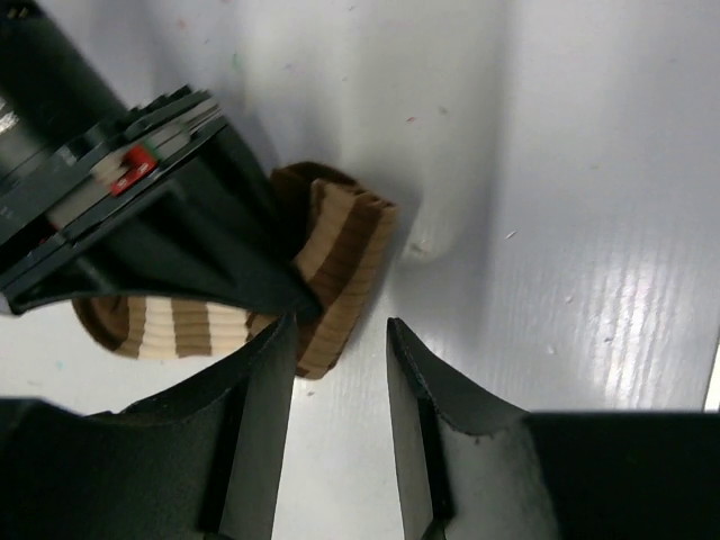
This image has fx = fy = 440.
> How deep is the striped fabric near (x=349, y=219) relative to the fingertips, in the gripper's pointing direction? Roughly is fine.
Along where the gripper points, the separation between its tips and the striped fabric near (x=349, y=219) is 4 centimetres.
